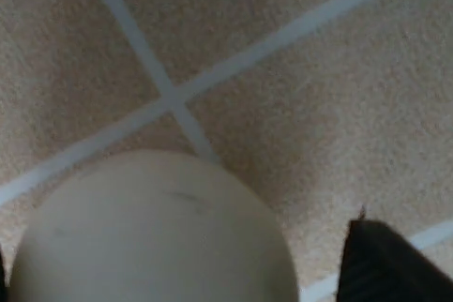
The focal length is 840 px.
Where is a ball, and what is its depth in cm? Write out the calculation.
Location: (153, 276)
Endpoints: (11, 275), (295, 275)
Span in the image = 295 - 11 = 284 px
Actual span ≈ 3.7 cm
Depth = focal length × actual span / span in the image = 840 × 3.7 / 284 = 10.9 cm
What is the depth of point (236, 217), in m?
0.110
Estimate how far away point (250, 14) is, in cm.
12.7
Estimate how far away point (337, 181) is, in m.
0.132
